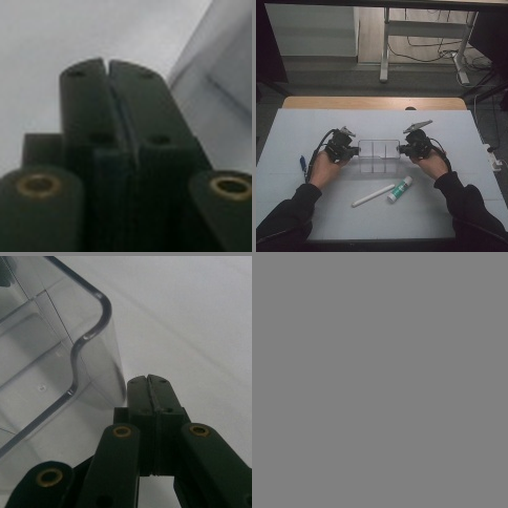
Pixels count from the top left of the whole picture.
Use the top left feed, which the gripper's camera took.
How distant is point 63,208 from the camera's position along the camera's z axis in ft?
0.243

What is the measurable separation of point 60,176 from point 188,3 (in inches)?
3.76

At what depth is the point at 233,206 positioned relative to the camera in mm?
77

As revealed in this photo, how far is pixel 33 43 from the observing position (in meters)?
0.147

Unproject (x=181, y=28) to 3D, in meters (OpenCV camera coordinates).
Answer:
(0.015, -0.028, 0.158)

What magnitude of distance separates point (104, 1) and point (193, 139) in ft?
0.257

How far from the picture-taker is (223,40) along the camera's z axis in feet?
0.523

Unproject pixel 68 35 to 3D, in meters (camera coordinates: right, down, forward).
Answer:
(-0.016, -0.025, 0.150)

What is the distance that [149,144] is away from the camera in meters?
0.087

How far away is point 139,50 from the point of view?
153 millimetres

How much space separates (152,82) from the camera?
111 mm

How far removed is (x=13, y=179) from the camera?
81mm

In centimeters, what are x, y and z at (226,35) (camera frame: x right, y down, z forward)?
(2.8, -2.6, 16.0)

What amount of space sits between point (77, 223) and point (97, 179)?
1.7 centimetres

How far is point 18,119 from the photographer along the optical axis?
0.138 m
